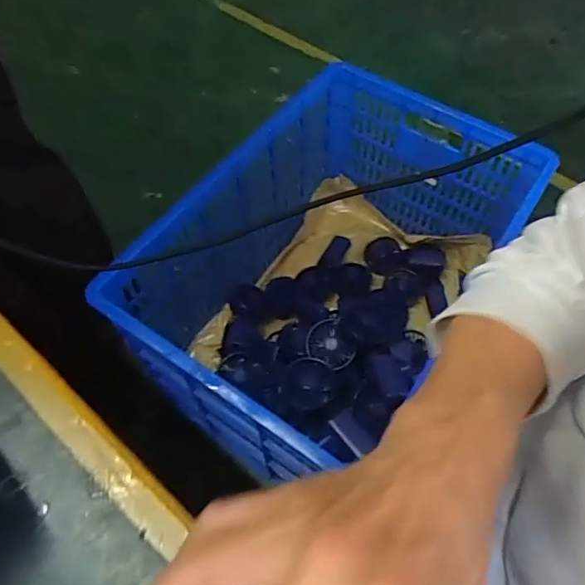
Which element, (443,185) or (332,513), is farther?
(443,185)

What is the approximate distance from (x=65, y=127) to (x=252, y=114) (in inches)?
19.53

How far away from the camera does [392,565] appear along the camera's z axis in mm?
181

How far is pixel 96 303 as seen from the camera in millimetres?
697

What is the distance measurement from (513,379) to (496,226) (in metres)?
0.835

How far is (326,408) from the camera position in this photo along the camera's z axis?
31.51 inches

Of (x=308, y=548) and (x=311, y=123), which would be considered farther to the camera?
(x=311, y=123)

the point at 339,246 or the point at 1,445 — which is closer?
the point at 1,445

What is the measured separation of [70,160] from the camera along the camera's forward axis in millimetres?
1419

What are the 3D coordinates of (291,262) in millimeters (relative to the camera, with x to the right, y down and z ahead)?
(-1, -66, 1123)

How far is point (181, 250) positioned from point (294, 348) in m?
0.282

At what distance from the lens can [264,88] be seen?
1448mm

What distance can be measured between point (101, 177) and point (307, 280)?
0.736 m

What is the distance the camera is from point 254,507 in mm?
222

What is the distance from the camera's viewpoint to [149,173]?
148.8 centimetres

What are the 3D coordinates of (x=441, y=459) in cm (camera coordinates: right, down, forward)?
(6.5, 7.3, 22.6)

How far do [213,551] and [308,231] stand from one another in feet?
3.330

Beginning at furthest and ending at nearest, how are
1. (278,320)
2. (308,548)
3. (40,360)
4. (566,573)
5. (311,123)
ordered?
(278,320)
(311,123)
(40,360)
(566,573)
(308,548)

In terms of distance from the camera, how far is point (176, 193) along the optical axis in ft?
5.059

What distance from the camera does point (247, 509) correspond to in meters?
0.222

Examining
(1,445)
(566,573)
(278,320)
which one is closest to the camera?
(566,573)

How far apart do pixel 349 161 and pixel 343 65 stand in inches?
8.63

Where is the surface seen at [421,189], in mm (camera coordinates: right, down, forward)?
(273, -218, 1065)
